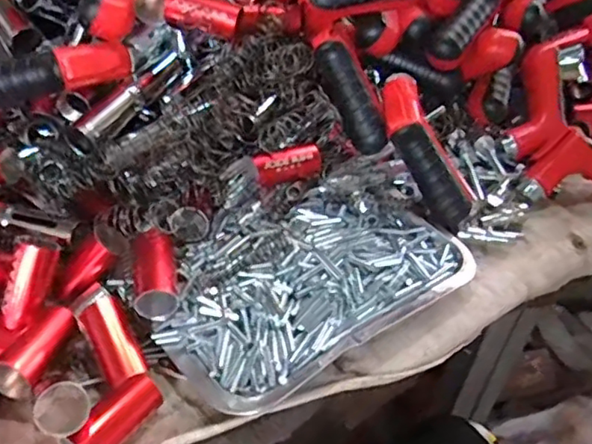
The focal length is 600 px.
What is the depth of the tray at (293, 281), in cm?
47.2
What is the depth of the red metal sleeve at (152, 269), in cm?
43.2
